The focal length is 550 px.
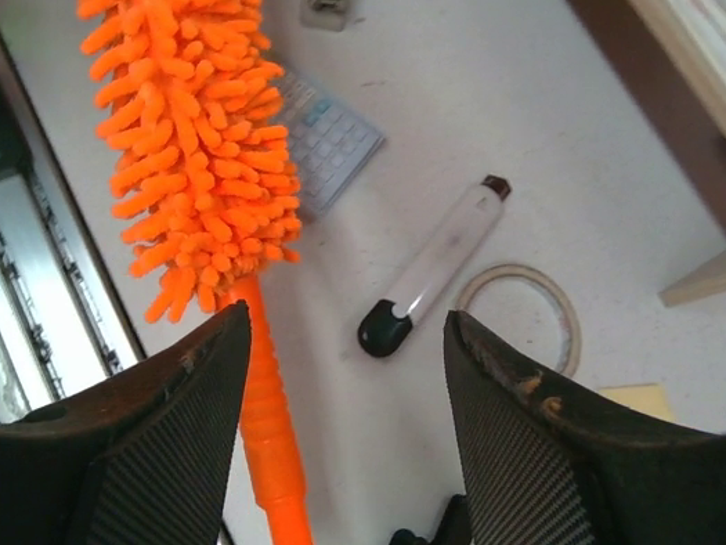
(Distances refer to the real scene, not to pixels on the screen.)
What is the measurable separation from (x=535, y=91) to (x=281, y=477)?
1.139 feet

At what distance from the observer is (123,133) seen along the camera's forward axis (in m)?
0.239

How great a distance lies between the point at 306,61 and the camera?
0.392m

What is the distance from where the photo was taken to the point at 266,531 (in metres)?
0.306

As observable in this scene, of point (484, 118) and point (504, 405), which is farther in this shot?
point (484, 118)

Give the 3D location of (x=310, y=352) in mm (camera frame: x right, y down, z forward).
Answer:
(-32, 49, 337)

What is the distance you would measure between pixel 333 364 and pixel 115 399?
0.260 m

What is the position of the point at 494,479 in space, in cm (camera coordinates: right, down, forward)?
(2.3, 3.6, 9.8)

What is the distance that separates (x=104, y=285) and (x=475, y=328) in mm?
262

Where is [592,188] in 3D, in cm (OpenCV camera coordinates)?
(17.6, -6.4, 42.0)

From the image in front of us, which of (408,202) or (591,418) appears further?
(408,202)

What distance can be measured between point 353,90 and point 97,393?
1.132ft

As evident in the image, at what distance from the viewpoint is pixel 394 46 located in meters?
0.413

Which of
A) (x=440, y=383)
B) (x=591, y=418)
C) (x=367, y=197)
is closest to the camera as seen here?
(x=591, y=418)

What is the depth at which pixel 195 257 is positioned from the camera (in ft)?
0.787

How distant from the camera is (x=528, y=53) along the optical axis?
442 millimetres

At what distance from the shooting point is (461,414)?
0.127m

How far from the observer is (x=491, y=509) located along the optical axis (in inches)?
3.95

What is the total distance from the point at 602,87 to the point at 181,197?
37.1 centimetres

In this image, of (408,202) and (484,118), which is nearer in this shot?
(408,202)

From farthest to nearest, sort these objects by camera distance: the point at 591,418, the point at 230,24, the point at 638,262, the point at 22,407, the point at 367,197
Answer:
the point at 638,262 > the point at 367,197 > the point at 22,407 > the point at 230,24 > the point at 591,418

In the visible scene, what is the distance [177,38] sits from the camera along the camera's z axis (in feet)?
0.782

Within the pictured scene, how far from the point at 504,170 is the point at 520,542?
352mm
